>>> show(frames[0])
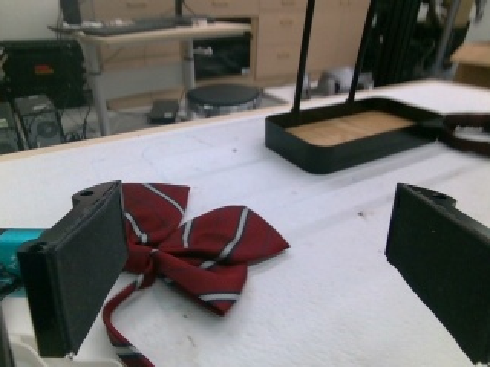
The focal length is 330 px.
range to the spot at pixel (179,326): 0.17 m
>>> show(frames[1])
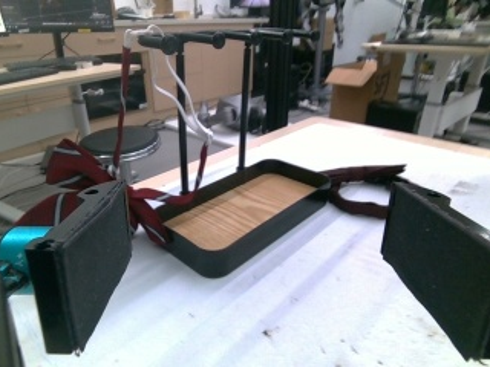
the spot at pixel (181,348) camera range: 0.23 m
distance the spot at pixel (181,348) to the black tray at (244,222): 0.15 m
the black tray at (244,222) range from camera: 0.35 m
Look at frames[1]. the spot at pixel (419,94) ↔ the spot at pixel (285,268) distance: 3.98 m
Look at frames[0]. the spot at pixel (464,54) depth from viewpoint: 2.02 m
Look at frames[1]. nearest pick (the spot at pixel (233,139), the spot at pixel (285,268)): the spot at pixel (285,268)
